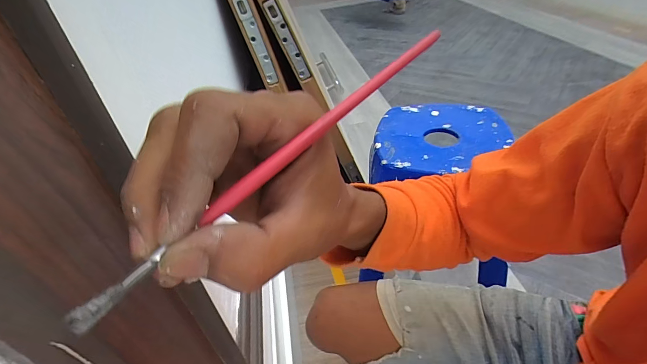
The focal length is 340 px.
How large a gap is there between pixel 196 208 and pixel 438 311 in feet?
1.548

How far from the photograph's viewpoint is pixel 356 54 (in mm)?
2540

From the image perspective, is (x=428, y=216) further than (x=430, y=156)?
No

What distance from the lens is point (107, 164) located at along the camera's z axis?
16.0cm

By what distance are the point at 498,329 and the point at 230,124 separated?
1.630ft

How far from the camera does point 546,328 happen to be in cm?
43.4

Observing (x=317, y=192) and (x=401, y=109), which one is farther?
(x=401, y=109)

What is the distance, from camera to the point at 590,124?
0.233 meters

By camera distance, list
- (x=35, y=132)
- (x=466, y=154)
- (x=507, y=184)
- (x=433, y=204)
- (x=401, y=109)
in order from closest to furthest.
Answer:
(x=35, y=132) < (x=507, y=184) < (x=433, y=204) < (x=466, y=154) < (x=401, y=109)

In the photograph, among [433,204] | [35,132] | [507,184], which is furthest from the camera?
[433,204]

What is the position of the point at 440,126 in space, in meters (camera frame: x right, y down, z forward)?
(0.237, -0.113, 0.682)

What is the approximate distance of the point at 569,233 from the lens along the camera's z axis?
10.50 inches

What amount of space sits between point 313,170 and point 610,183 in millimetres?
208

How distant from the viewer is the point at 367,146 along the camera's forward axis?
5.230 feet

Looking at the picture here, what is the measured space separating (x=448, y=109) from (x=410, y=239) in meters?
0.509

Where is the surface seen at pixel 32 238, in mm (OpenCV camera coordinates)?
(-102, 20, 118)

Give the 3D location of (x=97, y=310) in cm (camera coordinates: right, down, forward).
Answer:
(-7.4, 4.2, 10.9)

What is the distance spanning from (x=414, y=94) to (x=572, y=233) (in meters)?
1.752

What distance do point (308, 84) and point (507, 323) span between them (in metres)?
0.603

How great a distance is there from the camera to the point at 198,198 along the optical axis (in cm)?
11.3

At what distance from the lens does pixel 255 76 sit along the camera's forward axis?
28.76 inches

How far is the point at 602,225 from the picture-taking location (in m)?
0.254

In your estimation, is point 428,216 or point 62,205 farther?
point 428,216
